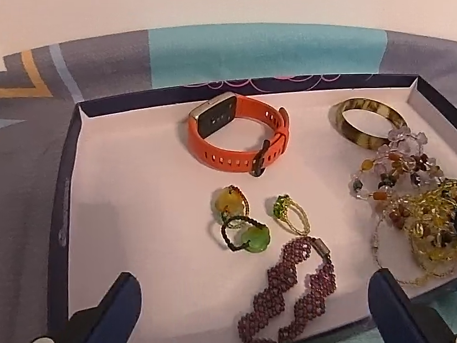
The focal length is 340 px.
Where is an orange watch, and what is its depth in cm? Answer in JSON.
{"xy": [215, 113], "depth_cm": 23.1}
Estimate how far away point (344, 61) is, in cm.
33.8
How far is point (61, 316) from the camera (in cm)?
11.6
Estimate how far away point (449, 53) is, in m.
0.37
